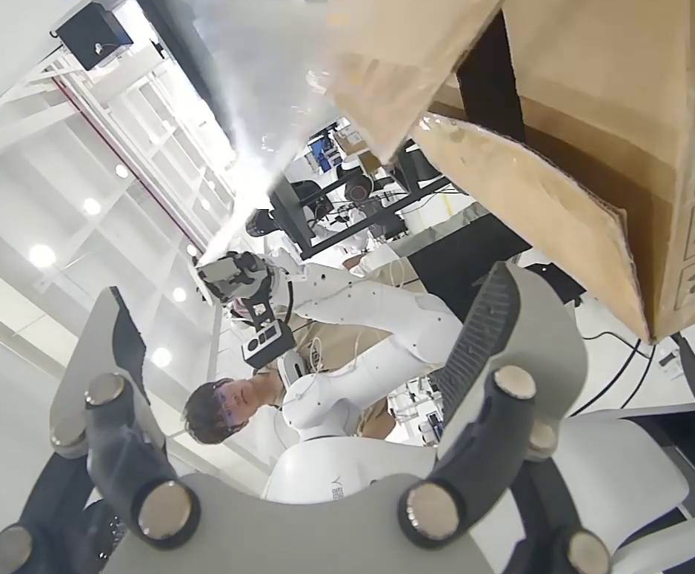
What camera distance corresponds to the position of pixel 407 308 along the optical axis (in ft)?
1.989

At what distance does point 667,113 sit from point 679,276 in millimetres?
86

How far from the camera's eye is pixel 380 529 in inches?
2.37

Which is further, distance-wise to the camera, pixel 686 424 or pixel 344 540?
pixel 686 424

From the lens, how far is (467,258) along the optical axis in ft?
3.683

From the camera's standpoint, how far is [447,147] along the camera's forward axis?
342 mm

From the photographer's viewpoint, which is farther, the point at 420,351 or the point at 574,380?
the point at 420,351

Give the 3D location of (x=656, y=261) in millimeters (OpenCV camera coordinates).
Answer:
(144, -11, 171)

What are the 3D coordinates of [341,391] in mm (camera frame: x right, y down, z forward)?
(-16, 189, 658)

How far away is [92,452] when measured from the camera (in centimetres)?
6.6

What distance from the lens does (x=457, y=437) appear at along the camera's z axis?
0.266 ft

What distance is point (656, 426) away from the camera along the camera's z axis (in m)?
0.640

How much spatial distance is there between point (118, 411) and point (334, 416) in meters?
0.607

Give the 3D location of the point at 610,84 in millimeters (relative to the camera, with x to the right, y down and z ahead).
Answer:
(111, -83, 143)

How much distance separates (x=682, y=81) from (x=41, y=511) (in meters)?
0.210

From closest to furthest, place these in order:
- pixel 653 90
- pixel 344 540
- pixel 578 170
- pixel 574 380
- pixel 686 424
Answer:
pixel 344 540
pixel 574 380
pixel 653 90
pixel 578 170
pixel 686 424

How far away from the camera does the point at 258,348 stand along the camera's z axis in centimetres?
46.1

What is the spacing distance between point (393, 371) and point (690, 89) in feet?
1.875

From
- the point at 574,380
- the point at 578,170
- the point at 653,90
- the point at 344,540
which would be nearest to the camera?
the point at 344,540

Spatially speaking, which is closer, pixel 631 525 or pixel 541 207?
pixel 541 207

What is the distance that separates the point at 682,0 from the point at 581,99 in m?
0.073

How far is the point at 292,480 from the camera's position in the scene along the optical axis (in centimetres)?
55.3

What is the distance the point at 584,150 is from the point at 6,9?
3.969m
